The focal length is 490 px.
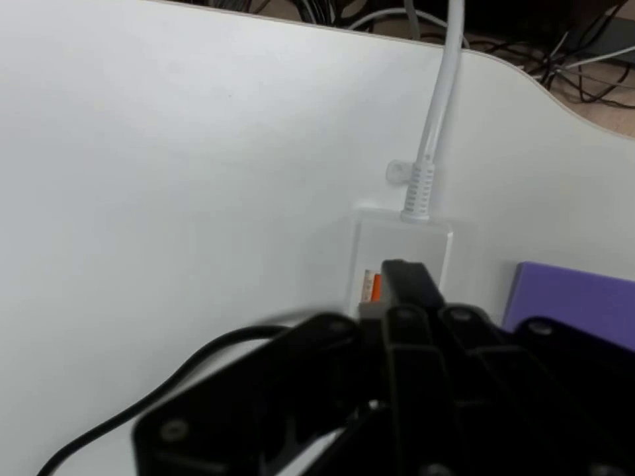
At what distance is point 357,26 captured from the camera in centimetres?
95.0

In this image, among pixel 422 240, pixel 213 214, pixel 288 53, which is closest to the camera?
pixel 422 240

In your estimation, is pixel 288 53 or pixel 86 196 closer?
pixel 288 53

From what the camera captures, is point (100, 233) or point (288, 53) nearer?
point (288, 53)

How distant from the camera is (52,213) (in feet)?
0.975

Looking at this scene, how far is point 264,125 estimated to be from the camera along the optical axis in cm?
27.5

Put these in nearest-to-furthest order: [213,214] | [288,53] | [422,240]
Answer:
[422,240], [288,53], [213,214]

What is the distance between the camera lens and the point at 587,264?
0.272 m

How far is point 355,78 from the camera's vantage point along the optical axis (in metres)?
0.265

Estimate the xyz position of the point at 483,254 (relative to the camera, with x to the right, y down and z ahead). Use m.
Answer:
(0.095, 0.010, 0.277)

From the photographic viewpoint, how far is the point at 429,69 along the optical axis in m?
0.260

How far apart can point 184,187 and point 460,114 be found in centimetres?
16.2

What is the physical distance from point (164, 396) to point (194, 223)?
0.116m

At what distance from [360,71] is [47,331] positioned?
25.3 cm

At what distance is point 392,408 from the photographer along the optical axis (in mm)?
85

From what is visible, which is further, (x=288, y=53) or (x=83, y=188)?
(x=83, y=188)

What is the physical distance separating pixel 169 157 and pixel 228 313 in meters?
0.100

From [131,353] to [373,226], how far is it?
180 millimetres

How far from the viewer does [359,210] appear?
0.278 m

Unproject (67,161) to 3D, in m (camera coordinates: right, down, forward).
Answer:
(-0.149, -0.046, 0.290)

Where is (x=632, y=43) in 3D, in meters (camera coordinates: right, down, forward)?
(0.575, -0.356, 0.887)

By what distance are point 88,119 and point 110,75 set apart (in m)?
0.029

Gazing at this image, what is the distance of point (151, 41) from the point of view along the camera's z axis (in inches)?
10.70
